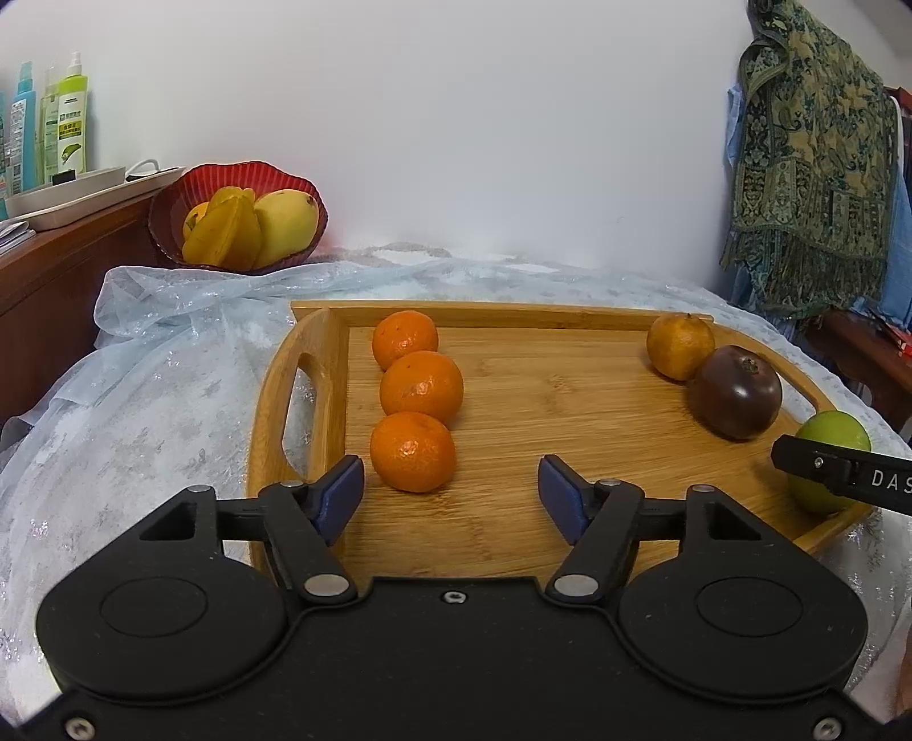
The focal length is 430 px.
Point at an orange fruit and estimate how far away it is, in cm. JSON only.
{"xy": [413, 451], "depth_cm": 16.8}
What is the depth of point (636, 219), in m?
0.656
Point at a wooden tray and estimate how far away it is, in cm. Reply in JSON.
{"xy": [565, 382], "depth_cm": 27.0}
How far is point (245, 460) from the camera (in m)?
0.188
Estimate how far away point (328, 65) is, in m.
0.475
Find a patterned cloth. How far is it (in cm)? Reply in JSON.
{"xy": [805, 268], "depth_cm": 58.0}
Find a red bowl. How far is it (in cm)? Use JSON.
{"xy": [198, 183], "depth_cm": 44.0}
